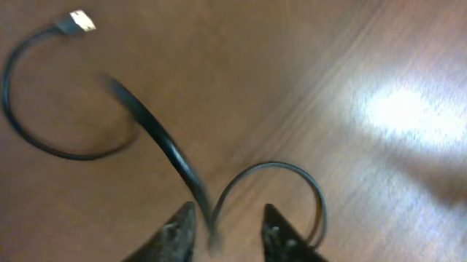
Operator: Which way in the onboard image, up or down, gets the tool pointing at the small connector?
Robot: up
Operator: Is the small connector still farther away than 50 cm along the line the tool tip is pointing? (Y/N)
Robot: N
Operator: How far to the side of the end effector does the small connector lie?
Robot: left 17 cm
